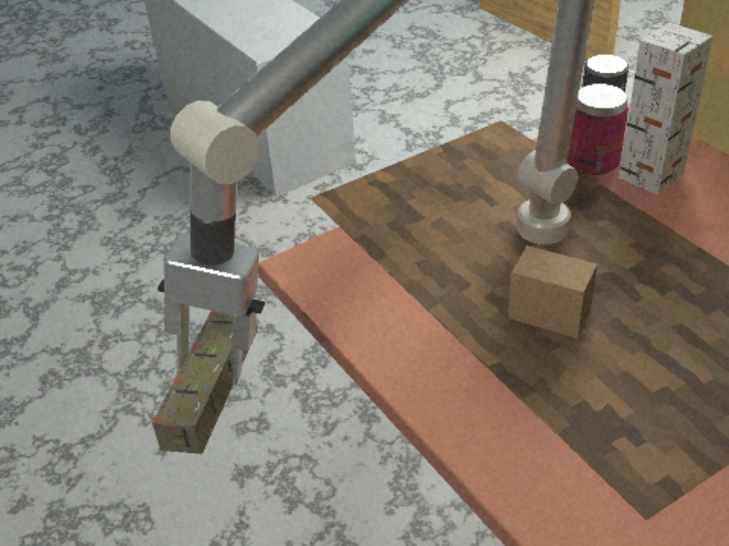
Which one is closer to the lens, the spot at pixel (699, 43) or the box at (198, 390), in this image?
[A] the box at (198, 390) [B] the spot at pixel (699, 43)
[A] the box at (198, 390)

What depth would a depth sensor at the camera report for the spot at pixel (614, 70)?
[A] 51.8 in [B] 30.3 in
[A] 51.8 in

Assess if the spot at pixel (512, 314) is at a larger distance from the camera than the spot at pixel (140, 513).
[A] No [B] Yes
[A] No

What is the depth value of the spot at pixel (2, 222)?
[A] 180.5 in [B] 95.0 in
[B] 95.0 in

From the camera, how far is the spot at pixel (443, 236)?
[A] 48.4 in [B] 86.1 in [C] 153.4 in
[A] 48.4 in

how far away is the spot at pixel (230, 271) from the camera in this shot
[A] 19.8 in [B] 32.0 in
[B] 32.0 in

